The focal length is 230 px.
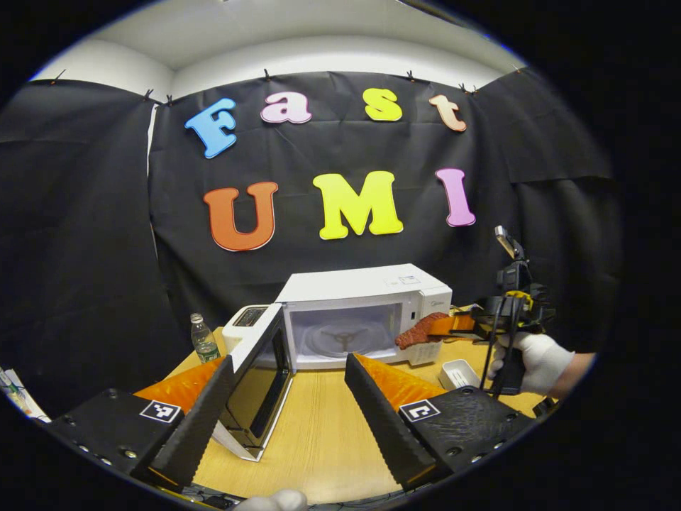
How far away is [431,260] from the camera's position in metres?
0.907

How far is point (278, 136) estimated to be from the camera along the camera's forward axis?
2.611ft

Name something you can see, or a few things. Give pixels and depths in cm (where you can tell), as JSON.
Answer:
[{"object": "microwave", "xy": [364, 311], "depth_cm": 67.3}, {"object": "bench", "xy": [311, 432]}, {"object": "food", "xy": [420, 331]}]

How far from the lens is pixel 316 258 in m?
0.866

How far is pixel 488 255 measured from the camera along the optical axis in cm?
91.7

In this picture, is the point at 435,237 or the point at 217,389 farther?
the point at 435,237

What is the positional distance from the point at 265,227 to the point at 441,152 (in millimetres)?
877

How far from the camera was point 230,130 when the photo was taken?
749 mm

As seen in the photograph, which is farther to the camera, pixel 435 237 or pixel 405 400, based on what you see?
pixel 435 237

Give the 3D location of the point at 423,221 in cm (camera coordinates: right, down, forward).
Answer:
(34.8, -15.9, 89.3)

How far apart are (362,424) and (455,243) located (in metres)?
0.850

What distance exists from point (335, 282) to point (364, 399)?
0.481 metres

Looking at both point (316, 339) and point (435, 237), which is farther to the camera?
point (435, 237)

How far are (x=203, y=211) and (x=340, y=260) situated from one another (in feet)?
1.944

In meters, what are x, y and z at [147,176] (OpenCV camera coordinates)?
(-0.807, -0.408, 0.660)

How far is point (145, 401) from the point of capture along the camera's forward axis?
0.160ft

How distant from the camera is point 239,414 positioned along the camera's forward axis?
0.209 meters

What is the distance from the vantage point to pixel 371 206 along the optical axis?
2.897 ft
